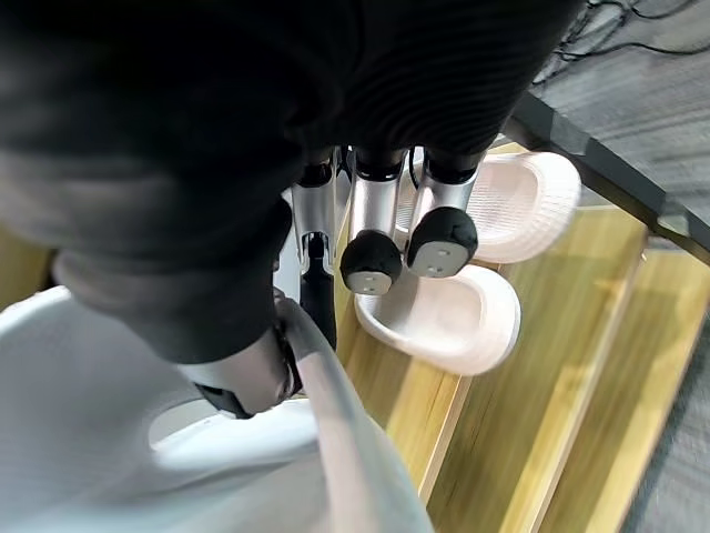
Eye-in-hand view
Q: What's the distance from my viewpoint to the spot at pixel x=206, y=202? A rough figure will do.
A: 4 centimetres
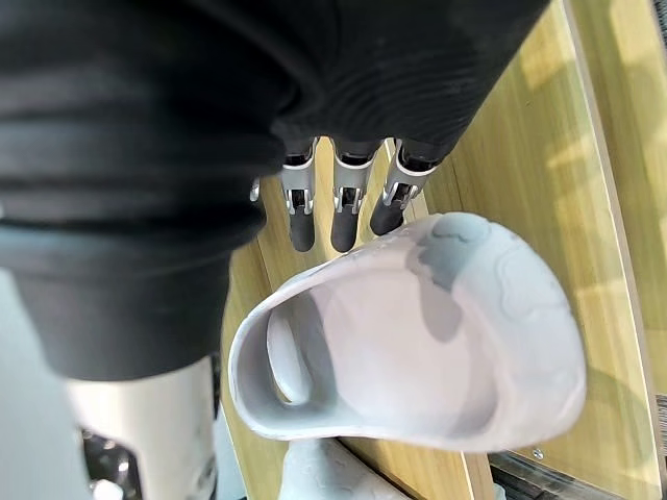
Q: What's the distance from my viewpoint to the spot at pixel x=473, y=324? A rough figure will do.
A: 11 centimetres
